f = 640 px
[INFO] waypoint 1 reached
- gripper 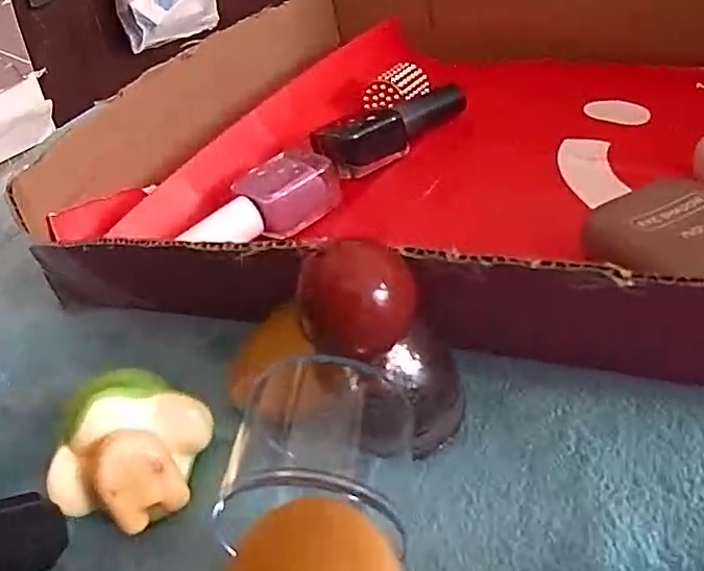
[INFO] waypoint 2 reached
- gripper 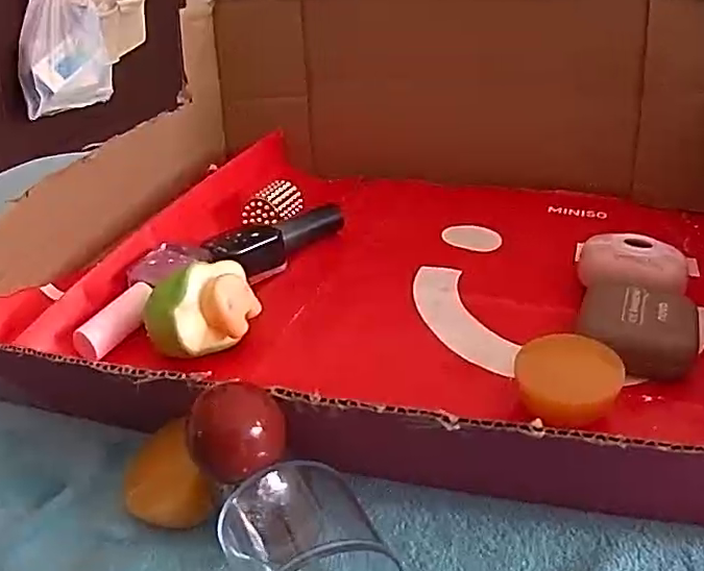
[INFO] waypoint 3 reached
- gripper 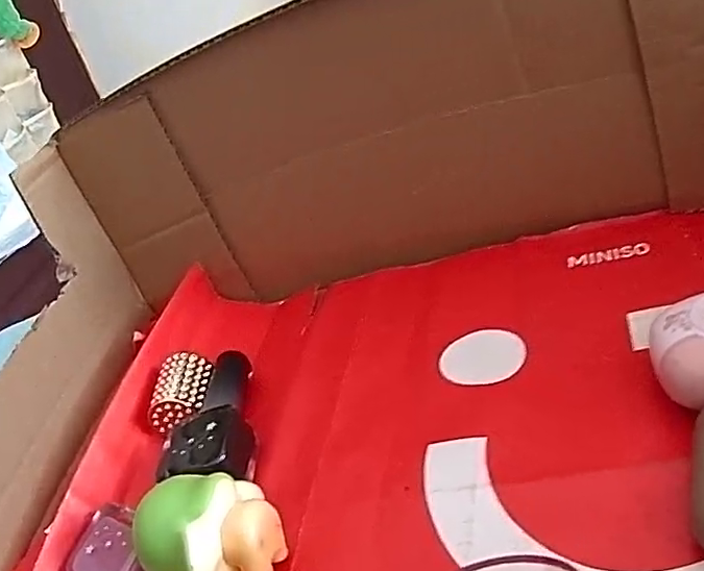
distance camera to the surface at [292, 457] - 22.7 cm
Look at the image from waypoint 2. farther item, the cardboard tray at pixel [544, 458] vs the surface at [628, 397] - the surface at [628, 397]
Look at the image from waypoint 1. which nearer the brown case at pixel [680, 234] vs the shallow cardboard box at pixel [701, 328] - the shallow cardboard box
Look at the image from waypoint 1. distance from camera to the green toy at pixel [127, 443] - 14.1 cm
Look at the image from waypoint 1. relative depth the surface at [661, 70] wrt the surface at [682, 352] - 18.7 cm
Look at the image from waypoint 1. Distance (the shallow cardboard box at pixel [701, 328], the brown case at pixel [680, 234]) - 4.7 cm
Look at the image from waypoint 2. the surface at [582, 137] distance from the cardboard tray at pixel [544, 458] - 26.2 cm
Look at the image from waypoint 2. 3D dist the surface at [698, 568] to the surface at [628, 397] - 7.6 cm
